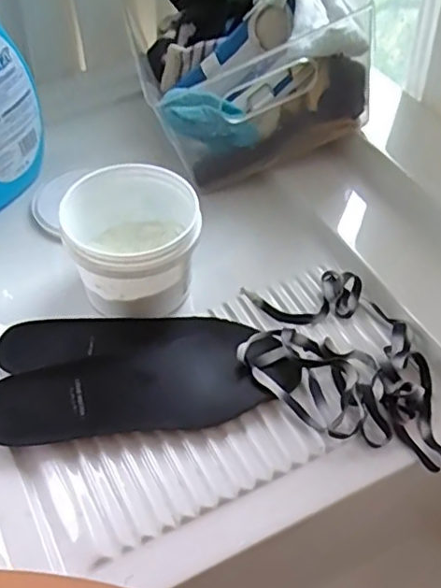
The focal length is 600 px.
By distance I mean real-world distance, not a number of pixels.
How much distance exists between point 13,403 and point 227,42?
45.8 centimetres

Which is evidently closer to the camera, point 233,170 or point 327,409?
point 327,409

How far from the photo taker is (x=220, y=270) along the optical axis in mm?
797

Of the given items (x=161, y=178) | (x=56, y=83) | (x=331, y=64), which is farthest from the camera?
(x=56, y=83)

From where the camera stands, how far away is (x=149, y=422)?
0.493 meters

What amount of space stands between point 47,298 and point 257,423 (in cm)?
27.4

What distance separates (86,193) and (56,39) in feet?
1.212

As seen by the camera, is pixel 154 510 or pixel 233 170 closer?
pixel 154 510

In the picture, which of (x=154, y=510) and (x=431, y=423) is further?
(x=431, y=423)

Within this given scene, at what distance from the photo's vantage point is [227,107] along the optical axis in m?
0.657

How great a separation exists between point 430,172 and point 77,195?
0.446 metres

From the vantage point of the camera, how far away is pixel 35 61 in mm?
841

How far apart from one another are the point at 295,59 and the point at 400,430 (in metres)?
0.376

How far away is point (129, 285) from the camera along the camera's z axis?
1.776 feet

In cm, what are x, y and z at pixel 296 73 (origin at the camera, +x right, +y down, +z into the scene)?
(7.8, -22.5, 65.6)

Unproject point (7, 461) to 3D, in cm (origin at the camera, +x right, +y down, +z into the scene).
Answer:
(-17.5, 13.8, 47.2)

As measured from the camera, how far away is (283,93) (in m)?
0.673

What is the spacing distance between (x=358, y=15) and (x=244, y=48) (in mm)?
129

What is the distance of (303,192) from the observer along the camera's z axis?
0.744m

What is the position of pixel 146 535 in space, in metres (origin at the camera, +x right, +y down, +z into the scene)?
(-0.057, 0.187, 0.441)

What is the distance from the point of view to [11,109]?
65.6 centimetres

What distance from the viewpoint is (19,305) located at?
63.2 centimetres

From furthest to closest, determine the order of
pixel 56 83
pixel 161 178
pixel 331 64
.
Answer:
pixel 56 83, pixel 331 64, pixel 161 178
